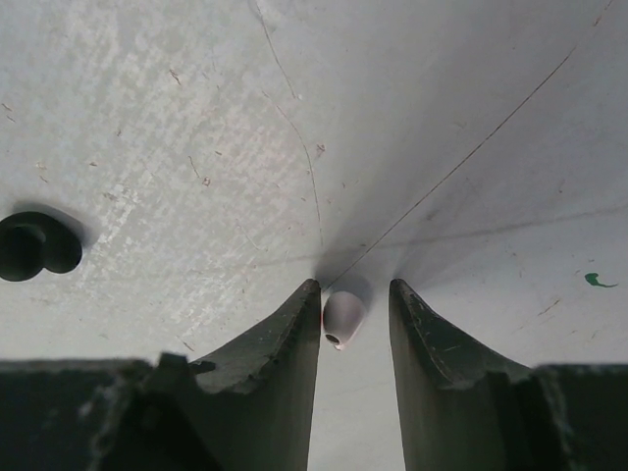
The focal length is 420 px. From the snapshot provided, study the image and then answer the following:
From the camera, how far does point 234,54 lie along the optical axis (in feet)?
0.35

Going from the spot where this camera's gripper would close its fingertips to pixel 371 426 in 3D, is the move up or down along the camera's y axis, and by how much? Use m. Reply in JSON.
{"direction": "down", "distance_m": 0.079}

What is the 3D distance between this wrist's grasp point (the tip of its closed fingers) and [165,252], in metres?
0.07

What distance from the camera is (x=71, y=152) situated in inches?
5.15

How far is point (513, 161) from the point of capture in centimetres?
11.2

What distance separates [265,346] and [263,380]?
0.063ft

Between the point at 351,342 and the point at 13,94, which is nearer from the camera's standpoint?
the point at 13,94

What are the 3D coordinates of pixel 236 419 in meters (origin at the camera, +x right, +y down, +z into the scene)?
(-0.010, 0.024, 0.055)

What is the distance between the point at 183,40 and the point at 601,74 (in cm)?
10.2

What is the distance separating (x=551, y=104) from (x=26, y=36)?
13.2cm

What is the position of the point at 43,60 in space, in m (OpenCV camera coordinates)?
(-0.069, -0.045, 0.114)

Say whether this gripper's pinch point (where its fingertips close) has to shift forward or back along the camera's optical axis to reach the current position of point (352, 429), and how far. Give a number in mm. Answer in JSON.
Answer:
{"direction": "forward", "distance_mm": 67}

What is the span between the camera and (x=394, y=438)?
0.714 ft

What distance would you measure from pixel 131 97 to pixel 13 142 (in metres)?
0.04

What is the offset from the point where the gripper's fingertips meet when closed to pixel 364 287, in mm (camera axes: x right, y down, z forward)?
(4, 0, 2)

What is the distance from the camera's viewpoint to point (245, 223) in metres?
0.14

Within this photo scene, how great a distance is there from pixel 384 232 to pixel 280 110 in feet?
0.16

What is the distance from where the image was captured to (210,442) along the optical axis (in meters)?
0.05

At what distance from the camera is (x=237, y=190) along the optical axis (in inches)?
5.18

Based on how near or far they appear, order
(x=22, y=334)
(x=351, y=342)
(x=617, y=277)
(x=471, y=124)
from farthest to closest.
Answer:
(x=22, y=334) → (x=351, y=342) → (x=617, y=277) → (x=471, y=124)

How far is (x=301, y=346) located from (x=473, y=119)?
7.4cm

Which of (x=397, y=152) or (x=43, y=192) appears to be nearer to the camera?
(x=397, y=152)

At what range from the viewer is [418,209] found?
4.99 inches

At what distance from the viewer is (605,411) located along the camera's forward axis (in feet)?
0.10

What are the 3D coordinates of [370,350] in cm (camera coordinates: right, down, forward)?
(2.4, 4.8, 17.3)

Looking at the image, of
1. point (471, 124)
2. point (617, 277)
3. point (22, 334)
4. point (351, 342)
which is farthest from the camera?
point (22, 334)

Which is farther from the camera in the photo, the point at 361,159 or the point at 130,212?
the point at 130,212
